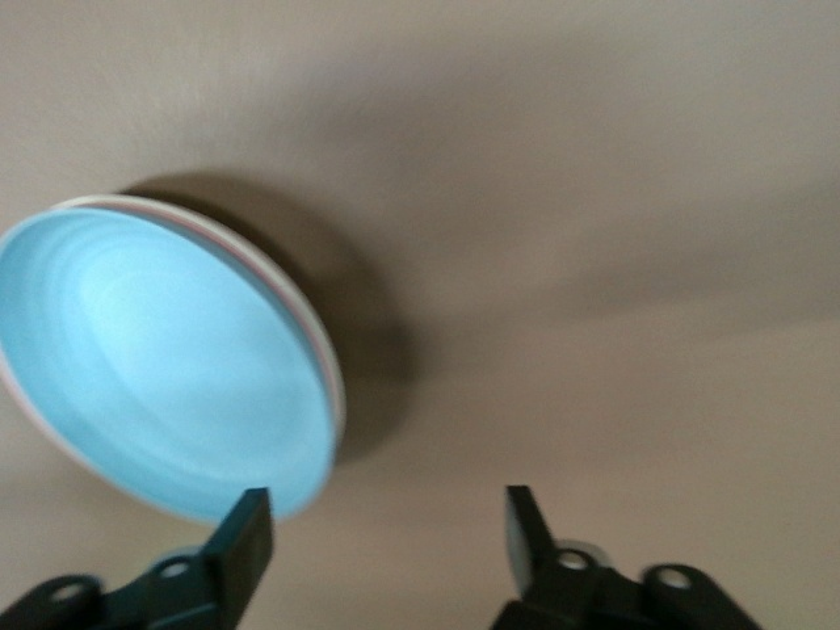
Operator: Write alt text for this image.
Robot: A blurry view of stacked round dishes, the top one light blue, on a beige surface near two black gripper fingers.
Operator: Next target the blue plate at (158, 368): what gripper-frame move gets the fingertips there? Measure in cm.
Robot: 14 cm to the left; 2 cm up; 13 cm forward
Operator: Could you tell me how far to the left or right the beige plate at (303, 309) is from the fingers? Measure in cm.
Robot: 5 cm to the left
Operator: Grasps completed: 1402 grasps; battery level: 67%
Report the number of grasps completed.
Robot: The number of grasps completed is 1402 grasps.
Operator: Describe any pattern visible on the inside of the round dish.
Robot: Faint concentric rings
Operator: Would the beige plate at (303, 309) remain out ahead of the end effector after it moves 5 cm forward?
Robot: yes
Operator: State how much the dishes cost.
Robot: Can't tell from the photo
